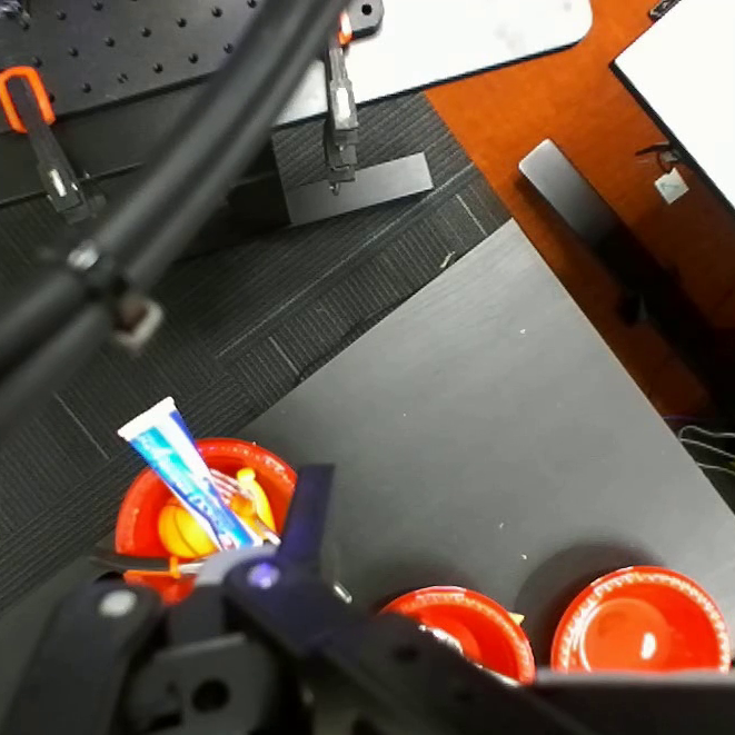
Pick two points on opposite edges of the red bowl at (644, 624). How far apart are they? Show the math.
Real size ≈ 16.0 cm
Opposite edges: (562, 619), (723, 619)
Apparent size = 723 − 562 = 161 px
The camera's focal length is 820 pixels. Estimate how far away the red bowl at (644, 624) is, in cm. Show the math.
Depth = focal length × real size / apparent size = 820 × 16.0 / 161 = 81.5 cm
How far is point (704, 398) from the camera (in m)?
1.550
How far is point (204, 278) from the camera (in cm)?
147.6
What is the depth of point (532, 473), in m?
0.814
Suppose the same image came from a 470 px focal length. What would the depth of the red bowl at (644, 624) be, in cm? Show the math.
Depth = focal length × real size / apparent size = 470 × 16.0 / 161 = 46.7 cm
